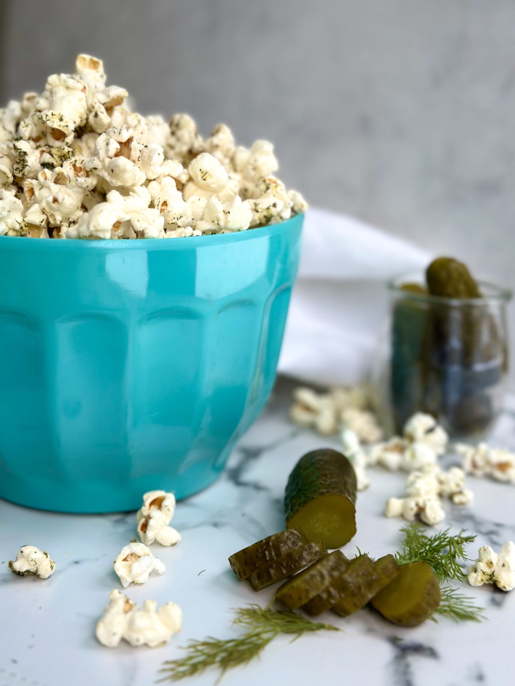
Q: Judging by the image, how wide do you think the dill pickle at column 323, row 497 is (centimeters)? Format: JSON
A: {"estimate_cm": 3.1}
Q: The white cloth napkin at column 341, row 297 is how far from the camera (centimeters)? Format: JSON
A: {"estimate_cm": 71.0}
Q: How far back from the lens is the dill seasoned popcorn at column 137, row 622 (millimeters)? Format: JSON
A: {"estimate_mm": 416}
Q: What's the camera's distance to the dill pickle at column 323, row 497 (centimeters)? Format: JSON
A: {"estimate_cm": 47.2}
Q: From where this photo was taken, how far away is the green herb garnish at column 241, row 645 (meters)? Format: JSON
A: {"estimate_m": 0.419}
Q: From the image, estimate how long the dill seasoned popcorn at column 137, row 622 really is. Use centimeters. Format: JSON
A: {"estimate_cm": 3.2}
